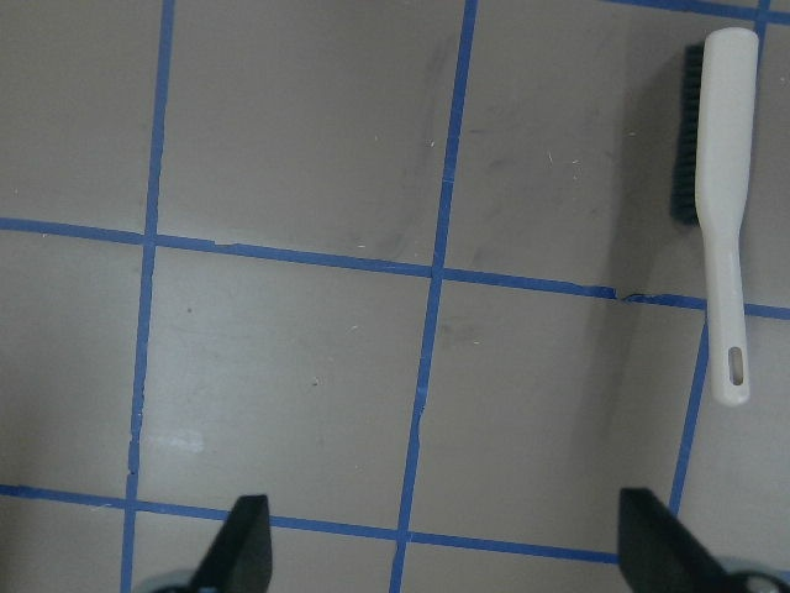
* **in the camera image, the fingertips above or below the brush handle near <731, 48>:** below
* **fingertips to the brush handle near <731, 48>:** right 22.8 cm, up 21.2 cm and forward 27.9 cm
